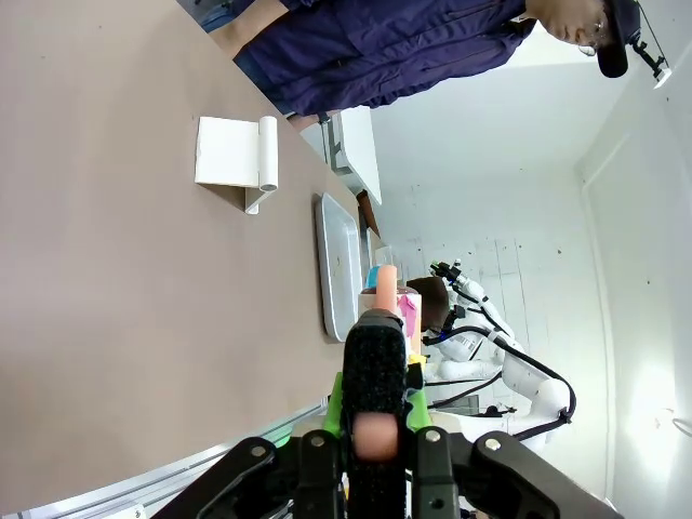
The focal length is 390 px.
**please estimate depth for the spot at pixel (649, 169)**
2.05 metres

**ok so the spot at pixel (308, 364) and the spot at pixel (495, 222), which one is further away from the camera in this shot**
The spot at pixel (495, 222)

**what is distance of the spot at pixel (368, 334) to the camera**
0.11 metres

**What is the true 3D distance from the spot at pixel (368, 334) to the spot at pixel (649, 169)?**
2.90 metres

